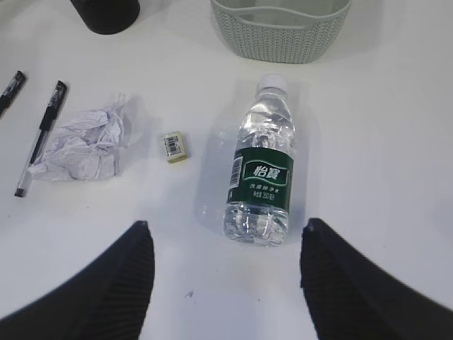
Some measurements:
If I put my fingers on the right side of the small eraser at <173, 141>, from the camera's view, are they between the small eraser at <173, 141> and the bottle at <255, 219>? yes
If you crop this photo from the top edge downward, is the bottle at <255, 219> the last of the two to be cut away, compared with the small eraser at <173, 141>? yes
A box must be placed so both the bottle at <255, 219> and the small eraser at <173, 141> are to its right in the image. Which one should it sit just beside, the small eraser at <173, 141> or the bottle at <255, 219>? the small eraser
